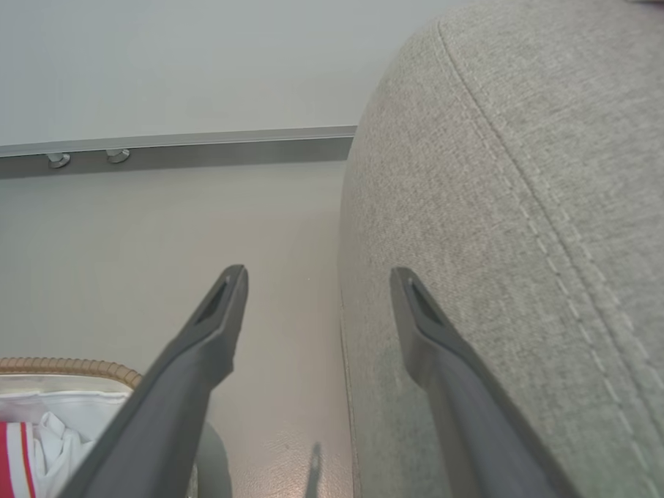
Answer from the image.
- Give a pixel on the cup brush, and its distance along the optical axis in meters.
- I can't see the cup brush here.
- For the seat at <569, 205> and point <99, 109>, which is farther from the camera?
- My answer is point <99, 109>.
